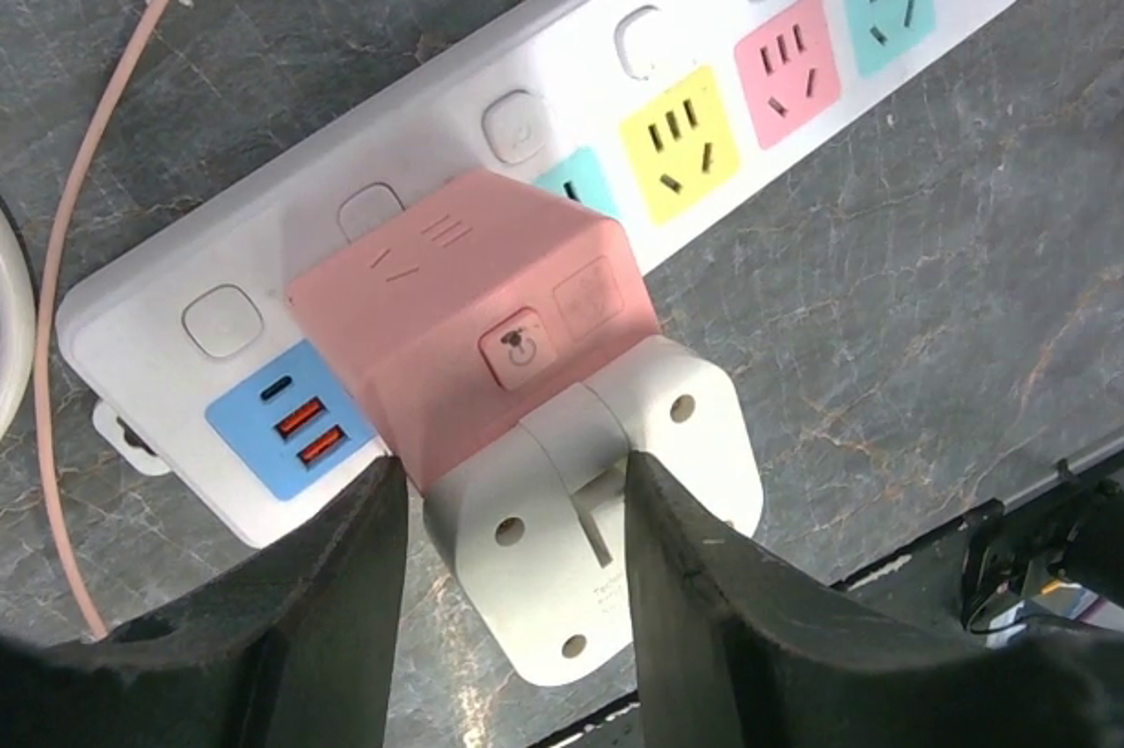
1. Scanning the image like a line of English text, which would you come to first, the white power strip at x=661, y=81 or the pink plug?
A: the white power strip
B: the pink plug
B
2. If a strip of tape covers one side edge of the picture far enough to hide the white power strip but not the pink plug, which edge is it on: left or right?
A: right
B: left
A
3. For a loop over y counting up from 0 in top-left-origin pixel coordinates, which is reached first, the white adapter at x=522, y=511 or the pink plug?
A: the pink plug
B: the white adapter
A
